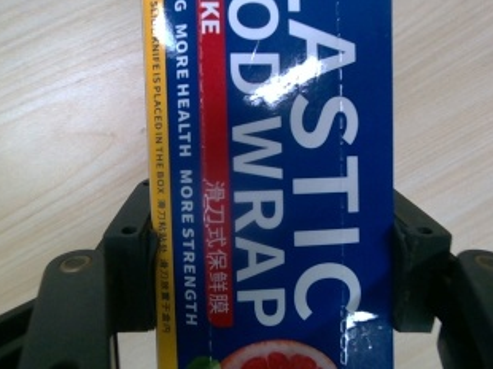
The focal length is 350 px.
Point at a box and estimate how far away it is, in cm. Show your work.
Pixel: (269, 58)
Endpoints: (150, 178), (392, 178)
Apparent span = 392 − 150 = 242 px
Real span ≈ 5.3 cm
Distance from the camera = focal length × real span ÷ apparent span = 350 × 5.3 ÷ 242 = 7.7 cm
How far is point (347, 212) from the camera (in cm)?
7.6
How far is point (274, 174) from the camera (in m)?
0.075
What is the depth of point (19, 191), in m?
0.162
